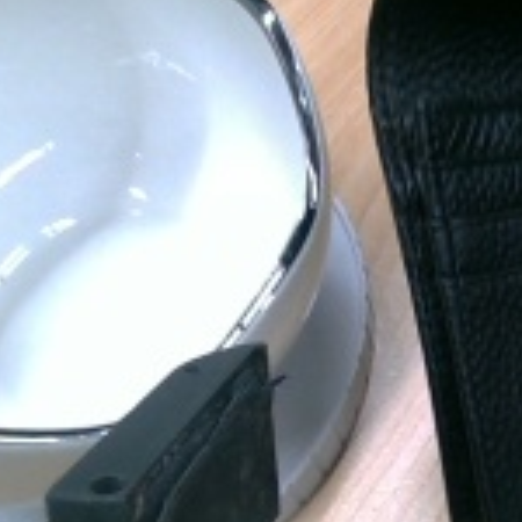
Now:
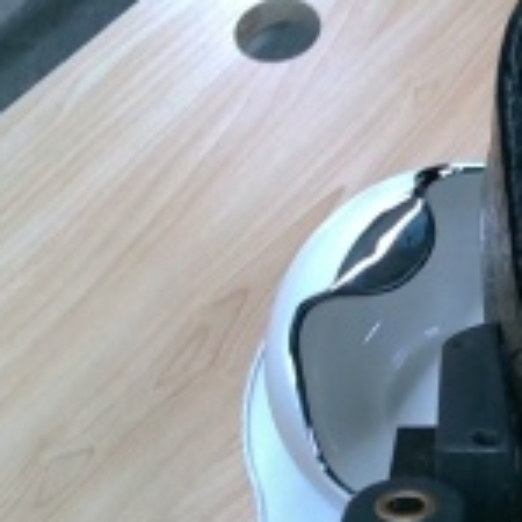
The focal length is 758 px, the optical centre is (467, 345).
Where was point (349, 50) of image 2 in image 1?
out of view
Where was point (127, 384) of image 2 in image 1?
out of view
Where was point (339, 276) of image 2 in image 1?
out of view
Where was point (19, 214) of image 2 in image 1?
out of view
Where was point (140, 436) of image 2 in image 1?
out of view
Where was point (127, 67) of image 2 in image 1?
out of view
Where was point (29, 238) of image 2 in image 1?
out of view
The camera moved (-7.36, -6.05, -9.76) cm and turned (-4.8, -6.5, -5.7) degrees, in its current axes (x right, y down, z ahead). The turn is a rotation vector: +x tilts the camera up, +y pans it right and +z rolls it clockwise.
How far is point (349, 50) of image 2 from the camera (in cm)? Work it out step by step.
Match in image 1: out of view, so can't triangulate
Depth ~ 42.2 cm
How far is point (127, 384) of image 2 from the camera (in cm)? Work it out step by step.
Match in image 1: out of view, so can't triangulate
Depth ~ 34.4 cm
